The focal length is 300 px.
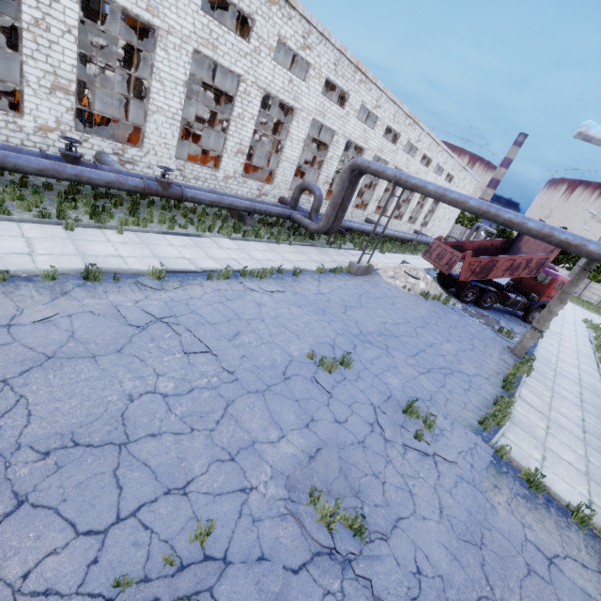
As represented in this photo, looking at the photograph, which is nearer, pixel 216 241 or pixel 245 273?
pixel 245 273

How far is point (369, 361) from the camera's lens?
876cm

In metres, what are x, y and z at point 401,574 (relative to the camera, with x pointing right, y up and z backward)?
(1.37, -3.70, -4.07)

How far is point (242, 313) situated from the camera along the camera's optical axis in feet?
28.0

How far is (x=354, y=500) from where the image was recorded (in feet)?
15.7

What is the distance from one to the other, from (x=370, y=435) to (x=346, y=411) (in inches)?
25.9

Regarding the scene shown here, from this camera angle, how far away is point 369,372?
823cm

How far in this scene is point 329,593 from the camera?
3635 mm

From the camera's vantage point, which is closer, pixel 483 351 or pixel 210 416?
pixel 210 416

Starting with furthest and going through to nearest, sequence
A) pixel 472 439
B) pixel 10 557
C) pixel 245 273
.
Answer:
pixel 245 273 > pixel 472 439 > pixel 10 557

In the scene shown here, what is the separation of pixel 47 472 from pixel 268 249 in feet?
38.9

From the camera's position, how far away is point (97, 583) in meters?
3.02

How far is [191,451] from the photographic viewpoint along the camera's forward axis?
454 centimetres

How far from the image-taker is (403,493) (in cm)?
524

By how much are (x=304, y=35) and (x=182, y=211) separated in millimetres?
13314

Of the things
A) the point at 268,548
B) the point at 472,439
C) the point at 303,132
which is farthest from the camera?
the point at 303,132

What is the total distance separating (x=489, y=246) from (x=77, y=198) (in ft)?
76.8

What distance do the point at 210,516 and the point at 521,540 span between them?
17.8 ft

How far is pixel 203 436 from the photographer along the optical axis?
15.8ft

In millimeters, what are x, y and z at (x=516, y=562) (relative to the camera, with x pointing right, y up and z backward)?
(3517, -4250, -4883)

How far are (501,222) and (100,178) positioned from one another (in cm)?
1508

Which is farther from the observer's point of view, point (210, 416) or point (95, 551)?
point (210, 416)

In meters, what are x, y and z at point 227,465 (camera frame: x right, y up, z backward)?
(-1.10, -2.50, -4.55)
